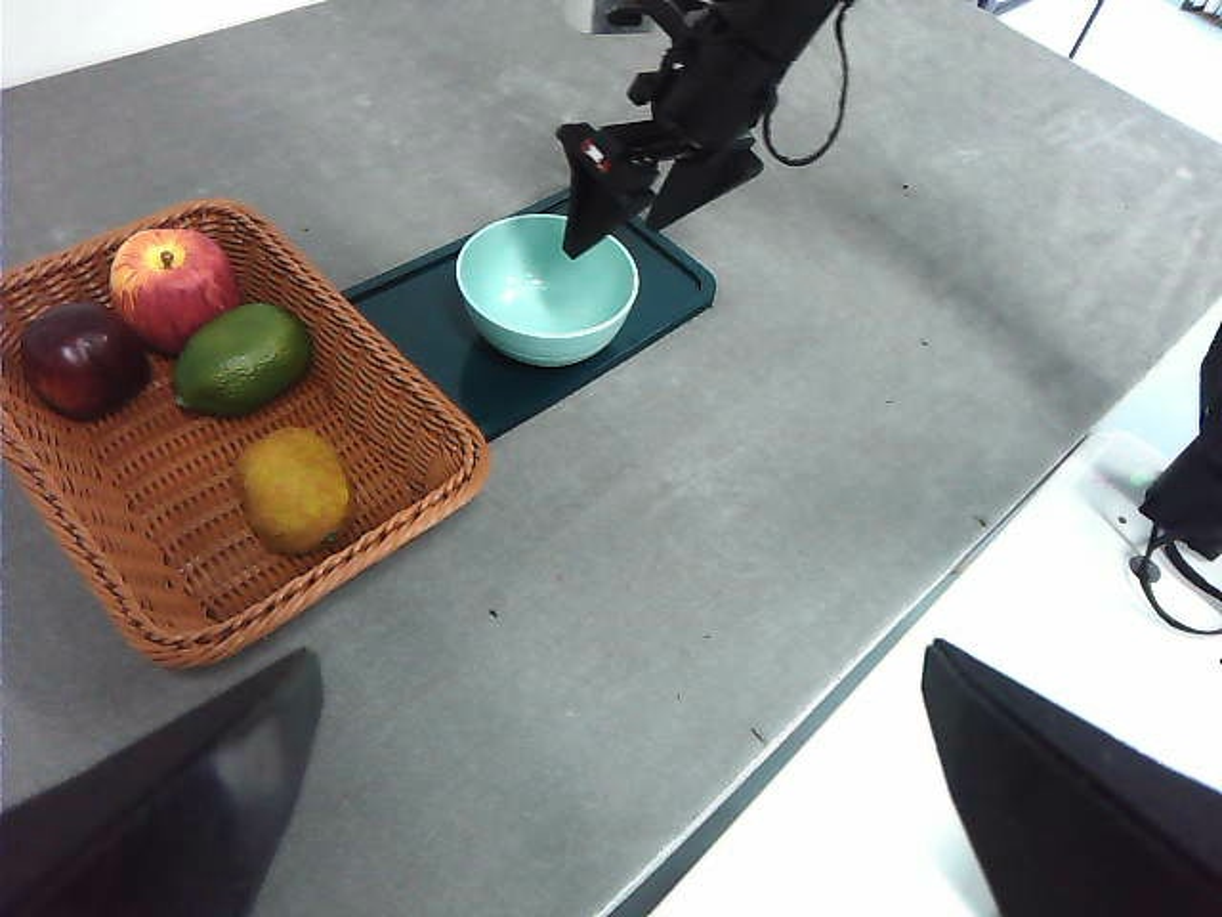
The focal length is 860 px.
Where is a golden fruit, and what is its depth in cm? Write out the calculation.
Position in the image: (296, 490)
Edges: (275, 430), (314, 548)
Size in the image = √((314 - 275)² + (548 - 430)²) = 124 px
Actual size ≈ 6.9 cm
Distance = focal length × actual size / size in the image = 860 × 6.9 / 124 = 47.9 cm
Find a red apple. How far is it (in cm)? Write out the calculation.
Position in the image: (168, 285)
Edges: (123, 318), (218, 244)
Size in the image = √((218 - 123)² + (318 - 244)²) = 120 px
Actual size ≈ 6.9 cm
Distance = focal length × actual size / size in the image = 860 × 6.9 / 120 = 49.5 cm
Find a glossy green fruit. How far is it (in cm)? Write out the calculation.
Position in the image: (241, 356)
Edges: (178, 400), (303, 323)
Size in the image = √((303 - 178)² + (400 - 323)²) = 147 px
Actual size ≈ 8.3 cm
Distance = focal length × actual size / size in the image = 860 × 8.3 / 147 = 48.6 cm
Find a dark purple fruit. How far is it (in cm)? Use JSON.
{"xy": [83, 356], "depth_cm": 48.5}
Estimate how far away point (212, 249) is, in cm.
52.6
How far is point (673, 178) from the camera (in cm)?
56.3
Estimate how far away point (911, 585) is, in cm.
53.1
